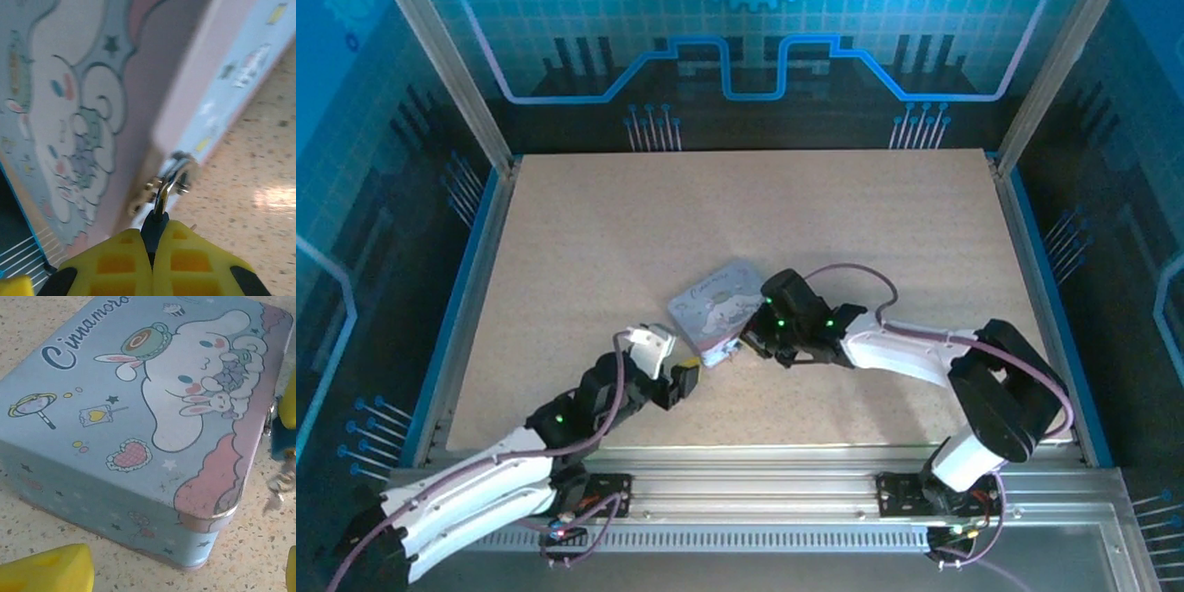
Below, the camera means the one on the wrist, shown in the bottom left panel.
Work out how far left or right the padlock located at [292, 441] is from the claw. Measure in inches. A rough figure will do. Roughly 2 in to the right for the padlock located at [292, 441].
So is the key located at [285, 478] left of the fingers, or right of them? right
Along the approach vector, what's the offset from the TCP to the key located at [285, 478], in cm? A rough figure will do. Approximately 9 cm.
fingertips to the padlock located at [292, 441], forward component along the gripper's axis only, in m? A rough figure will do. Still 0.09 m.
